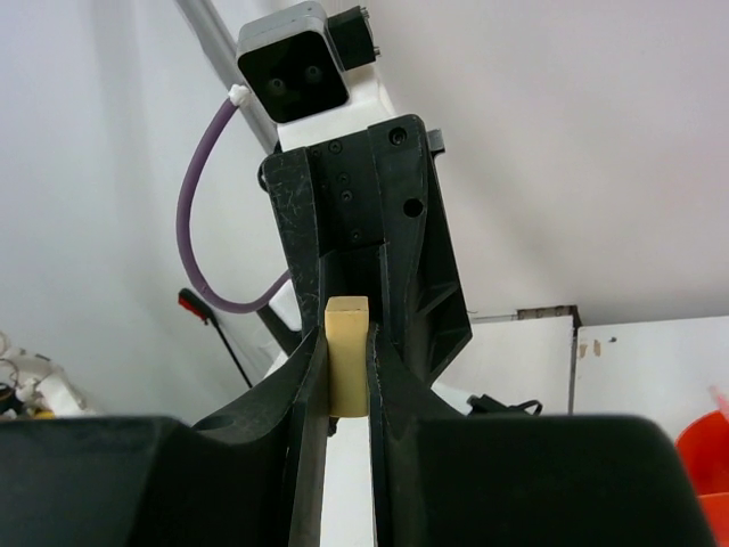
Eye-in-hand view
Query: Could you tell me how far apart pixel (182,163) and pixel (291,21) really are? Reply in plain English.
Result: I'd say 75.7 centimeters.
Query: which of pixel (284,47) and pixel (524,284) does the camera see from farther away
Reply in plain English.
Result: Pixel (524,284) sits farther back.
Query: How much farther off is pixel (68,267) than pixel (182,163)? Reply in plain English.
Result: Pixel (68,267) sits 39.3 centimeters further back.
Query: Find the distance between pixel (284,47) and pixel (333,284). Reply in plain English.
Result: Best guess: 10.2 centimeters.
